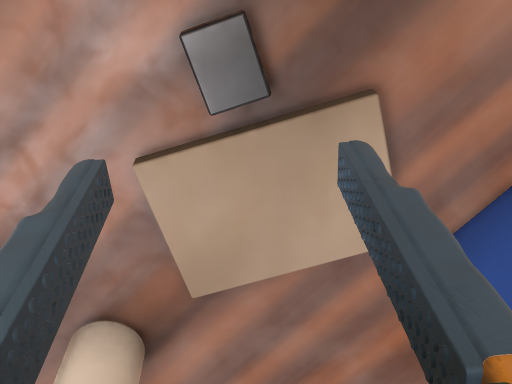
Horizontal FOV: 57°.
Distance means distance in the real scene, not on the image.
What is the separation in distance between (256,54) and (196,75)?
0.106 feet

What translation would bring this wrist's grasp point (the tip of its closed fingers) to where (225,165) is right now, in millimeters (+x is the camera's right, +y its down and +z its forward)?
(-6, -8, 95)

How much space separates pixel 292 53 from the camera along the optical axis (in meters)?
0.248

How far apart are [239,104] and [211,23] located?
43 mm

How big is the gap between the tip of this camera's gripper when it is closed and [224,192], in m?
0.103

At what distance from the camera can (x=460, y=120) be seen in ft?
0.890

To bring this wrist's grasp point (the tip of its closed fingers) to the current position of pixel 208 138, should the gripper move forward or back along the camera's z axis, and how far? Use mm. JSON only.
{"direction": "forward", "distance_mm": 95}

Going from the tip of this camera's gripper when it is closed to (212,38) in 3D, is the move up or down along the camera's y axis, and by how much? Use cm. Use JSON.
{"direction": "up", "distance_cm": 6.9}

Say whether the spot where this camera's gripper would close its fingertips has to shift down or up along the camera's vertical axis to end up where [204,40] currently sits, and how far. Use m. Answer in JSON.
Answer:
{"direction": "up", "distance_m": 0.068}

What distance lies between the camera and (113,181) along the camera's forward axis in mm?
276

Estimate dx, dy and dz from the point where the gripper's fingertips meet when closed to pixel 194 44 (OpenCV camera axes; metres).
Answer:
(-0.019, -0.066, 0.066)

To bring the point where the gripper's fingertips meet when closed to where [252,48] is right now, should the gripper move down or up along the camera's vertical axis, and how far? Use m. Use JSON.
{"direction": "up", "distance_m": 0.065}

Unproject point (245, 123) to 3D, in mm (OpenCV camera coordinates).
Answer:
(-6, -38, 265)

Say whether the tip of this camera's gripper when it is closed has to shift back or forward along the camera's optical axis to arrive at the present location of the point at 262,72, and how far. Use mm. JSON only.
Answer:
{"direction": "forward", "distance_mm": 74}

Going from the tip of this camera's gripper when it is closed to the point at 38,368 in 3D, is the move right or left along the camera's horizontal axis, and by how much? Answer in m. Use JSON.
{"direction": "left", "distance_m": 0.036}

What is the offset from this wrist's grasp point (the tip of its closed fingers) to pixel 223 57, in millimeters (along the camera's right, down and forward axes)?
(-5, -61, 70)

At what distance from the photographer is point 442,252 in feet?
0.341

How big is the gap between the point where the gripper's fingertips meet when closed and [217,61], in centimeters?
9.2

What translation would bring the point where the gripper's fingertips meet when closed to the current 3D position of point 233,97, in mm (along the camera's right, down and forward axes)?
(-1, -42, 79)

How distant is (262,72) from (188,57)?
1.50 inches
